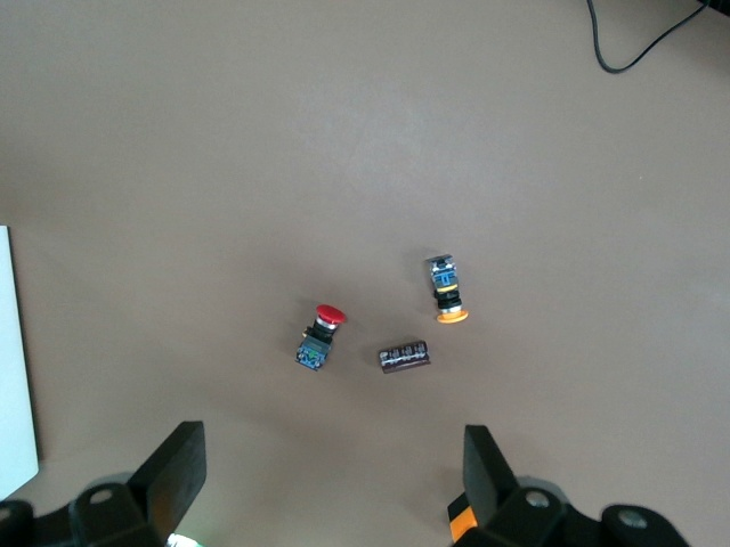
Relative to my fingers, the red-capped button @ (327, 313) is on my left.
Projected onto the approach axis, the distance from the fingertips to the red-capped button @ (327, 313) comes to 380 millimetres.
